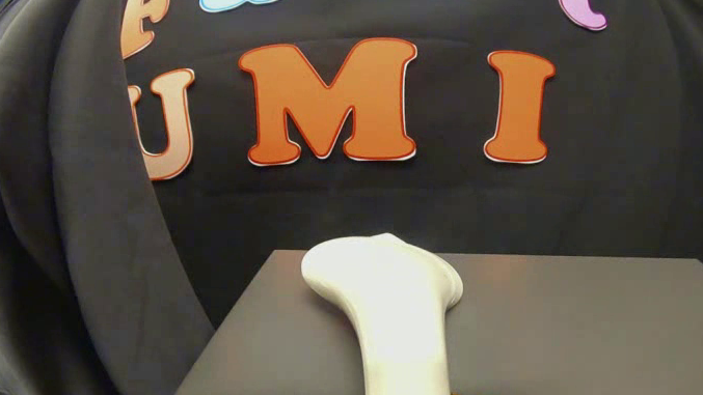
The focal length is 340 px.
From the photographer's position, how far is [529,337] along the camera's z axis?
0.644ft

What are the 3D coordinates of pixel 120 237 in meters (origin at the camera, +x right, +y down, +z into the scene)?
(-0.120, 0.016, 0.147)

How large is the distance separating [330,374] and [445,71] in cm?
72.9

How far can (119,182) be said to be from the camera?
14.9cm

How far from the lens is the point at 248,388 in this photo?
160mm

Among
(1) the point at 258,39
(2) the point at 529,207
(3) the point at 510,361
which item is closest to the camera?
(3) the point at 510,361

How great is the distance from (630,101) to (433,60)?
1.853 feet

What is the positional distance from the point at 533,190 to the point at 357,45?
0.571 m

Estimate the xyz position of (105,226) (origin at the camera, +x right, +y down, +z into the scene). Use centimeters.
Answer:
(-12.1, 0.8, 13.6)

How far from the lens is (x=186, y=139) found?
29.37 inches

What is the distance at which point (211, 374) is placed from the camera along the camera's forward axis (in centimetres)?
17.0

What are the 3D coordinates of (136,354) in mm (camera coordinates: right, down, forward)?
(-126, 93, 146)

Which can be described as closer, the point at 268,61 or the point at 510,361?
the point at 510,361

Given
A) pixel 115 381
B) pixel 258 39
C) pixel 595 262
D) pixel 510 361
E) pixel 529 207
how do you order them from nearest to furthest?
pixel 115 381, pixel 510 361, pixel 595 262, pixel 258 39, pixel 529 207

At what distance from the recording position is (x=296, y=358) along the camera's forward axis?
0.617 ft

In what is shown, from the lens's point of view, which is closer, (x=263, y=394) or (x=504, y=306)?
(x=263, y=394)

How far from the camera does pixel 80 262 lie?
0.396ft

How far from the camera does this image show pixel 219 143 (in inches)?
29.51

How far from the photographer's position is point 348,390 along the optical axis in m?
0.157

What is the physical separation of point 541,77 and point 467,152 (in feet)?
0.984

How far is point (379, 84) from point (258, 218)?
0.455 metres

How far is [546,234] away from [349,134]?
1.927ft

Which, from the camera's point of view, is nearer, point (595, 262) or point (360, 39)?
point (595, 262)
